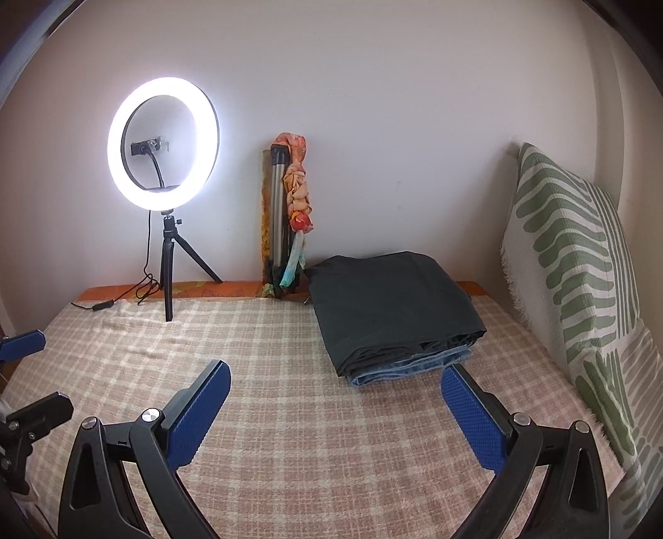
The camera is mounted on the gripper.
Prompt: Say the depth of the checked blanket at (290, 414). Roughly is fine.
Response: about 29 cm

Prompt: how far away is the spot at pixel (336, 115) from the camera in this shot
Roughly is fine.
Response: about 39 cm

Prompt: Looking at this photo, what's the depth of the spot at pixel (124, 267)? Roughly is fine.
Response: about 47 cm

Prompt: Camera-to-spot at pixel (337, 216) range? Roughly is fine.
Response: about 51 cm

